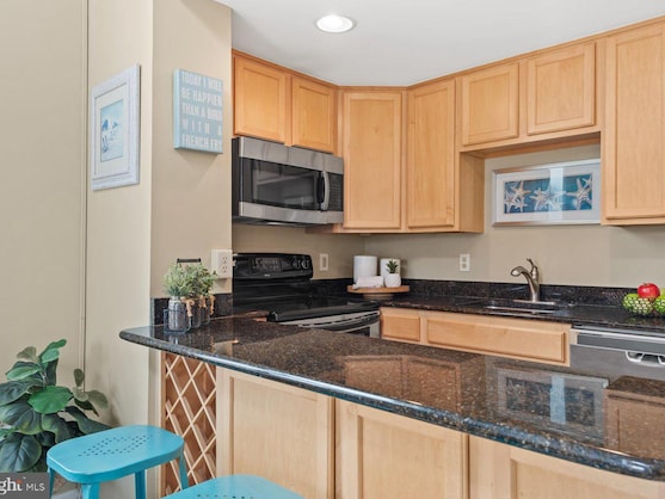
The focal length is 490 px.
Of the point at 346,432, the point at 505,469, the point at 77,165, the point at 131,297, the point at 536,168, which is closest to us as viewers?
the point at 505,469

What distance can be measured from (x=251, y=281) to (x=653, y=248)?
91.8 inches

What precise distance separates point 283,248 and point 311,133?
0.81 meters

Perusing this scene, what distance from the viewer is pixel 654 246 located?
104 inches

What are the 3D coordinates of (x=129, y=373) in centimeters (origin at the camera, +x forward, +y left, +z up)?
(217, 87, -53)

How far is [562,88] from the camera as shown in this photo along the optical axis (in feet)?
8.79

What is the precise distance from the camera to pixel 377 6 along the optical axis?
227cm

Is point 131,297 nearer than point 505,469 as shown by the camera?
No

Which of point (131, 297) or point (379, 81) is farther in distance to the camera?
point (379, 81)

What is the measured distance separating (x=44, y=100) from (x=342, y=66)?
5.28 ft

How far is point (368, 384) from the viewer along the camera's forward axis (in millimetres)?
1094

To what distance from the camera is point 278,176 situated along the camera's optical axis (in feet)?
9.46

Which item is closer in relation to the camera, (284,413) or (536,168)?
(284,413)

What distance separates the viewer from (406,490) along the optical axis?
1191mm

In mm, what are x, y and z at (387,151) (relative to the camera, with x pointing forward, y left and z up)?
(3402, -381, 680)

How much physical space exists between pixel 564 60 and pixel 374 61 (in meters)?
1.06

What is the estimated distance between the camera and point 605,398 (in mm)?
985

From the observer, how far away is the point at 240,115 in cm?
277

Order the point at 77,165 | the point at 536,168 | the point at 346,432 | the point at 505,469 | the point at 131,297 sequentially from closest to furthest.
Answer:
the point at 505,469 → the point at 346,432 → the point at 131,297 → the point at 77,165 → the point at 536,168

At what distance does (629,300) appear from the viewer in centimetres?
246

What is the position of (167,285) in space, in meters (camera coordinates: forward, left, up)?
(1.91, 0.63, -0.14)

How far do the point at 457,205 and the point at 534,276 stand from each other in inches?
25.6

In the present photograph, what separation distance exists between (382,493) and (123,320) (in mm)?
1459
